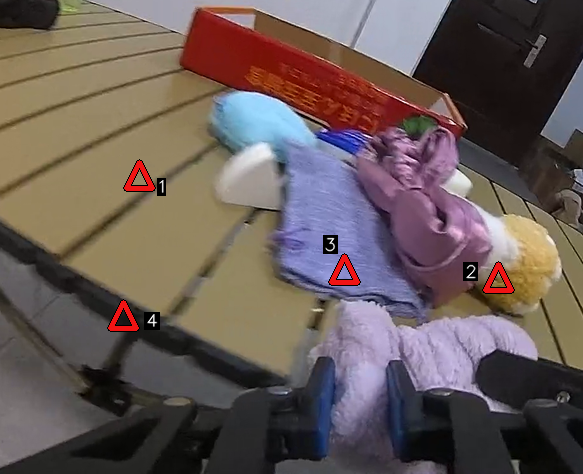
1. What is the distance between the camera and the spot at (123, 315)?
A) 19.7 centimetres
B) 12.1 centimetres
A
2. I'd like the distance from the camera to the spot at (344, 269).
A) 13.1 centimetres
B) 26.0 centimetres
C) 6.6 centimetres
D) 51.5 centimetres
B
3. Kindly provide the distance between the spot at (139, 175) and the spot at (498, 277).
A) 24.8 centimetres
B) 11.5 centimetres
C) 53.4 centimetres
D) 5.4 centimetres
A
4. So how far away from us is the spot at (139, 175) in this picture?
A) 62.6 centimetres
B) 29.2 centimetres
B
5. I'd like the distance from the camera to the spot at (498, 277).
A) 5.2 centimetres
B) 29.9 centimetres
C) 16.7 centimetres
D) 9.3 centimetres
B
